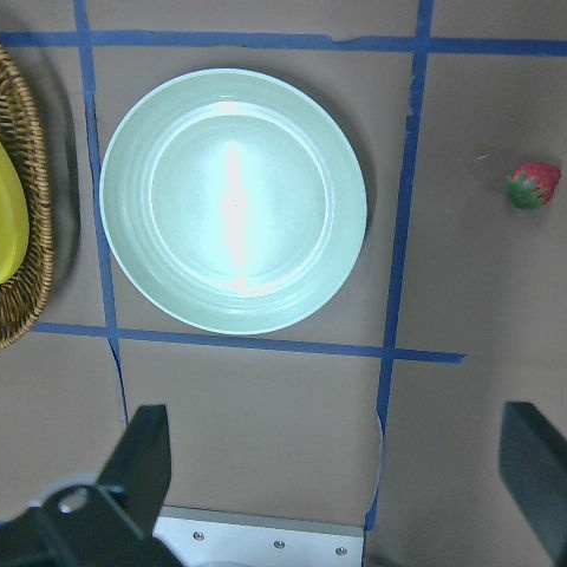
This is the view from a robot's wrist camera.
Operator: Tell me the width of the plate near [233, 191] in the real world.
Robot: 0.196 m
